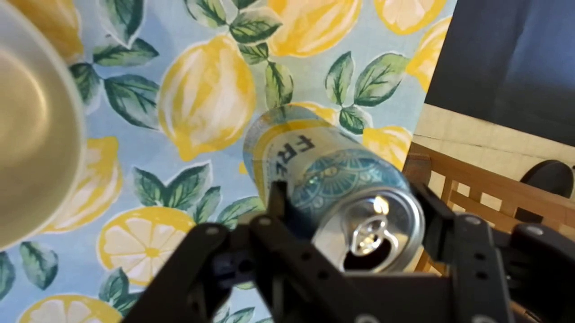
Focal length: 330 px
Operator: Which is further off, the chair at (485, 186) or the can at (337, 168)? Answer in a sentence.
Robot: From the camera's viewpoint, the farther of the chair at (485, 186) and the can at (337, 168) is the chair.
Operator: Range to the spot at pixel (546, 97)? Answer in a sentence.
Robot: The estimated depth of the spot at pixel (546, 97) from the camera is 140.9 cm.
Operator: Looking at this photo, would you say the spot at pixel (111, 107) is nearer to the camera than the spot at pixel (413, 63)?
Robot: Yes.
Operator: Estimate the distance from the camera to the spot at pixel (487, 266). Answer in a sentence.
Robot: The photo places the spot at pixel (487, 266) at a depth of 9.1 cm.
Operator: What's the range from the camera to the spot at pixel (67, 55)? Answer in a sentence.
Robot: The range from the camera to the spot at pixel (67, 55) is 20.9 cm.
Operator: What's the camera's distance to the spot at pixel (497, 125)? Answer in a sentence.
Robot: The camera is separated from the spot at pixel (497, 125) by 137.6 cm.
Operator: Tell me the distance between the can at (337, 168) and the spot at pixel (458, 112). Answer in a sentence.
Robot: A string stretched from the can at (337, 168) to the spot at pixel (458, 112) would measure 132.5 cm.
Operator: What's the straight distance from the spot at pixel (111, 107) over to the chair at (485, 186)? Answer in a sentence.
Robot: Taking depth into account, the spot at pixel (111, 107) and the chair at (485, 186) are 65.5 cm apart.
